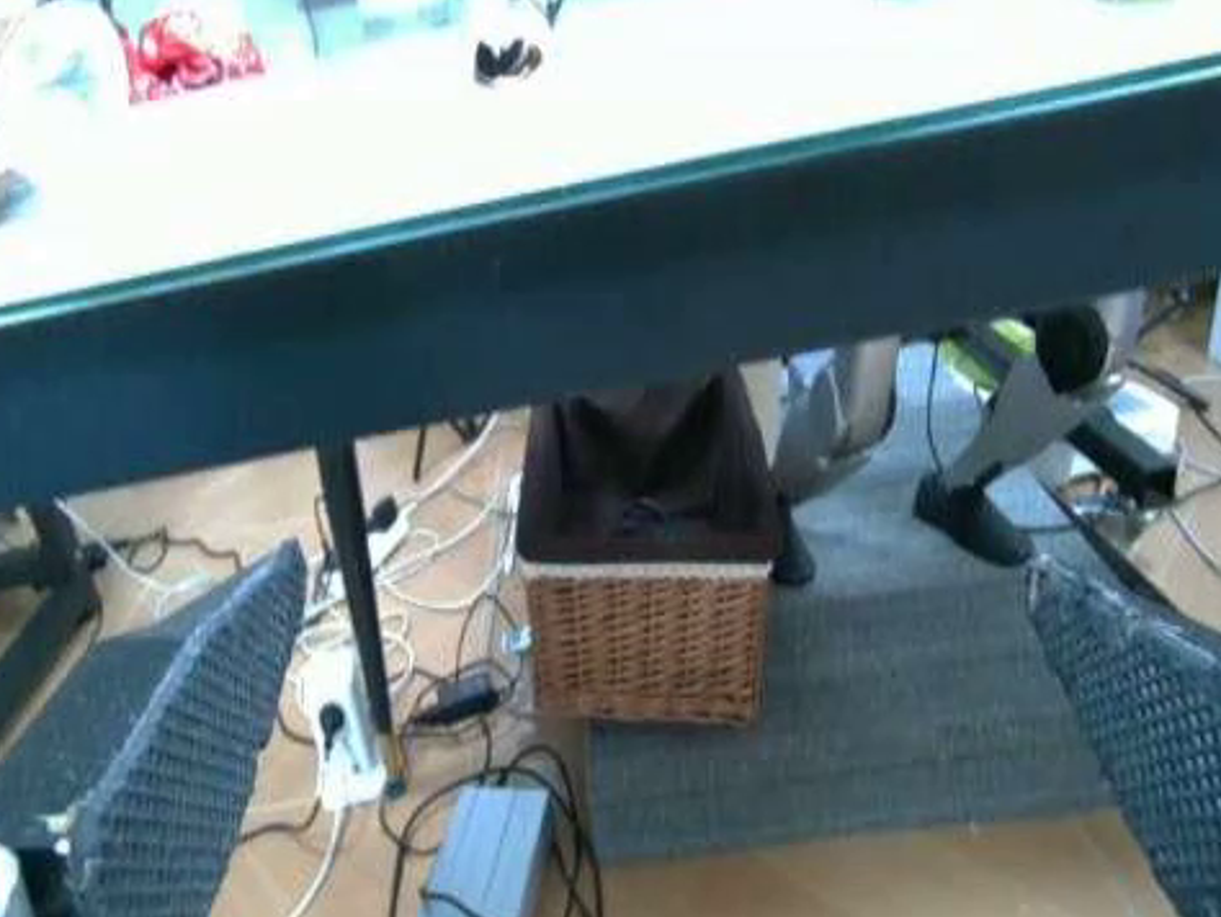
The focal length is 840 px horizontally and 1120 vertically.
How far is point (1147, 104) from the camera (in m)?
0.198
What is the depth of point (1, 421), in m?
0.227
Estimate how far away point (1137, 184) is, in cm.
20.8
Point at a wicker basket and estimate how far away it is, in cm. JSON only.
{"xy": [642, 642], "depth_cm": 106.2}
